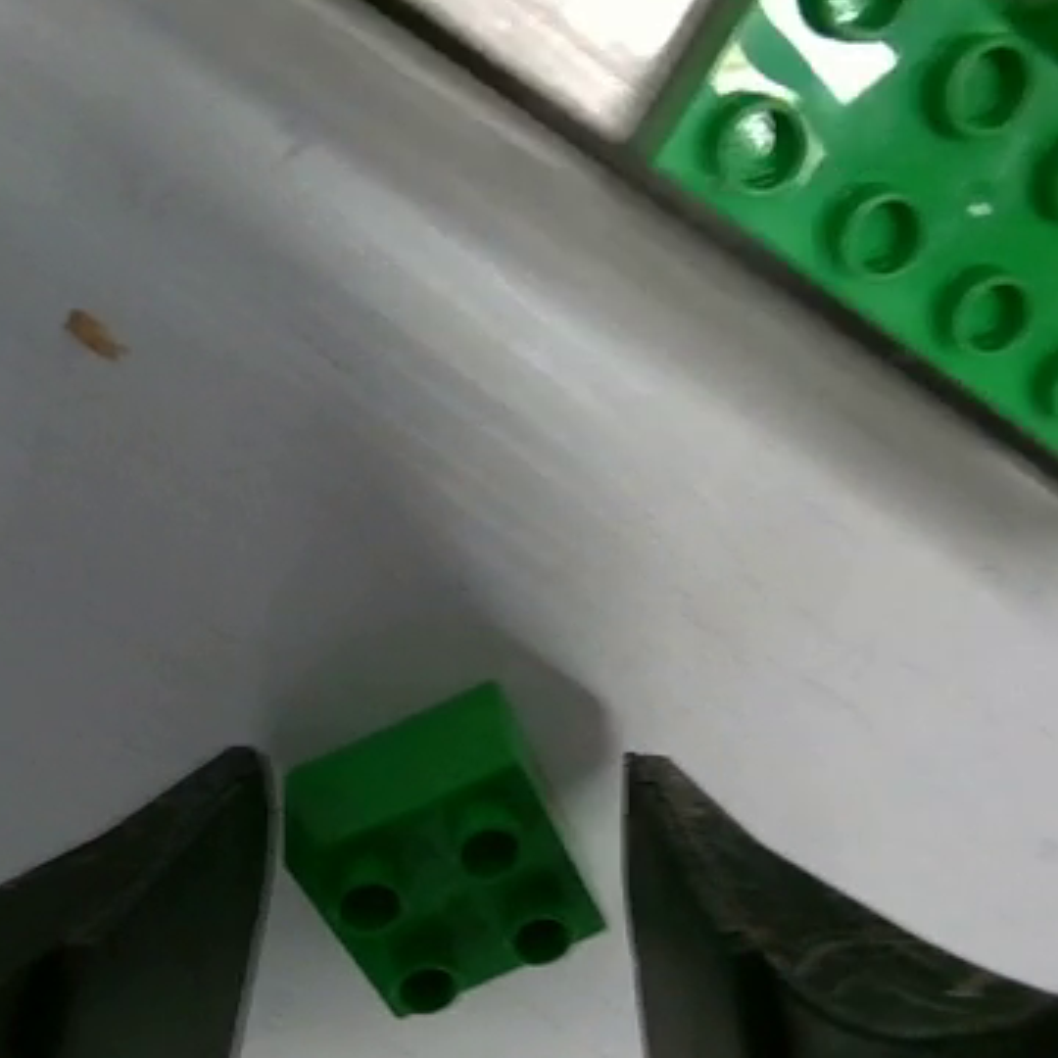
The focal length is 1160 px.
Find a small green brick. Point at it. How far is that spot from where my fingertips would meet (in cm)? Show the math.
Where the fingertips would meet: pixel (442, 778), depth ≈ 14.9 cm
Small green brick: pixel (424, 844), depth ≈ 13.6 cm
Ahead = object depth − fingertip depth = 13.6 − 14.9 = -1.3 cm
Right of the fingertips ≈ -0.2 cm
Down from the fingertips ≈ 0.6 cm
Straight-line distance = √(ahead² + right² + down²) = √((-1.3)² + (-0.2)² + 0.6²) = 1.4 cm
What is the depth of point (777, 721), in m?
0.16
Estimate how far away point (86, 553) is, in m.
0.14
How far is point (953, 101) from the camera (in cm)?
11.0
